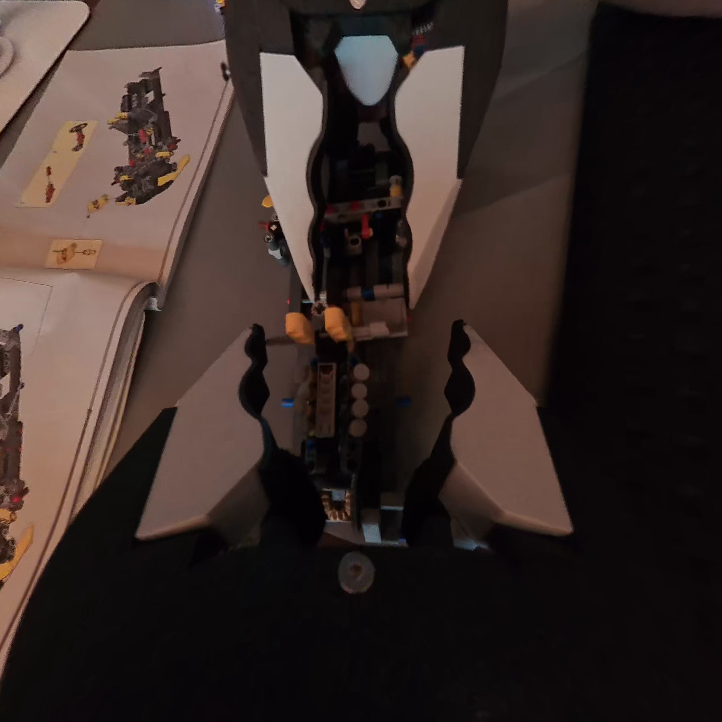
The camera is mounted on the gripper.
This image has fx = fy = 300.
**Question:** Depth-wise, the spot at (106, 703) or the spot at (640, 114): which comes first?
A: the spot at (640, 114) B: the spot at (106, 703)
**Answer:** B

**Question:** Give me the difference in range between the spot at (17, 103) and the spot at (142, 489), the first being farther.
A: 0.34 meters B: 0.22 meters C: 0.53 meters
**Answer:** B

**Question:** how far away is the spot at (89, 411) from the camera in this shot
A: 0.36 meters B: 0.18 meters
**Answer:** B

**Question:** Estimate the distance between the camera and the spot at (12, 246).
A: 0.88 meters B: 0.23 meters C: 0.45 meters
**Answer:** B

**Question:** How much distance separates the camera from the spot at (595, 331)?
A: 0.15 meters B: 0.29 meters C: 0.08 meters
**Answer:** A

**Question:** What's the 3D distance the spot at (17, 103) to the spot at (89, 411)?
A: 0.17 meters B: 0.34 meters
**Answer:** B

